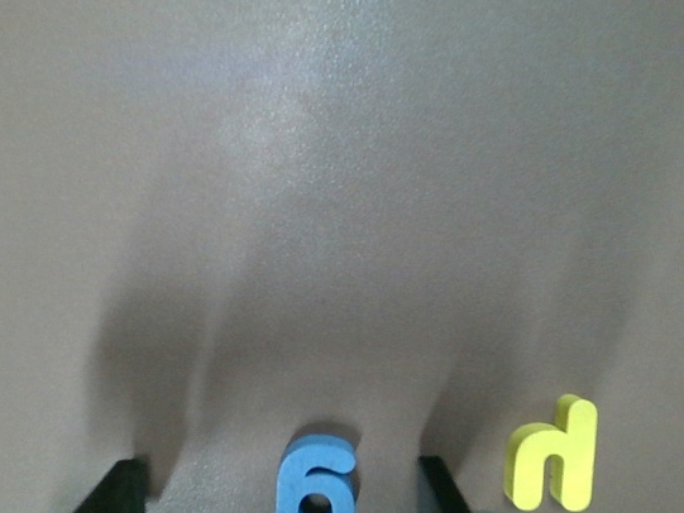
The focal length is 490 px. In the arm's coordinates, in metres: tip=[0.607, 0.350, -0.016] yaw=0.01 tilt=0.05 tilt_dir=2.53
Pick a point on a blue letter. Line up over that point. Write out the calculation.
Blue letter: at (316, 490)
Spot straight below the gripper: (281, 466)
Offset right in the image ≈ 0.013 m
Offset up in the image ≈ 0.002 m
Image right, in the arm's axes = (cos(yaw), sin(yaw)) = (cos(0.01), sin(0.01)) = (1.000, 0.010)
Image up, in the arm's axes = (-sin(yaw), cos(yaw)) = (-0.010, 1.000)
Move = offset right * image right + offset up * image up = 0.013 * (1.000, 0.010) + 0.002 * (-0.010, 1.000) = (0.013, 0.002) m
Target = tip + move = (0.607, 0.350) + (0.013, 0.002) = (0.620, 0.352) m
Distance to move = sqrt(0.013^2 + 0.002^2) = 0.013 m
Lined up before the move (within 0.02 m)? 0.013 < 0.02, so yes
